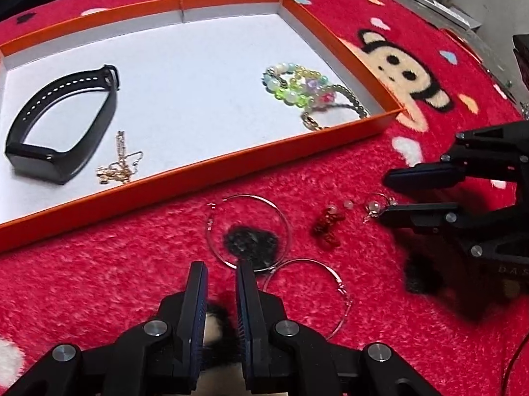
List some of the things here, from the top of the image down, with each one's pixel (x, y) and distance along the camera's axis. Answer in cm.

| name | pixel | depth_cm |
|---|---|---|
| colorful bead bracelet | [306, 87] | 21.7 |
| black smart band | [39, 162] | 15.3 |
| gold chain necklace | [119, 170] | 17.9 |

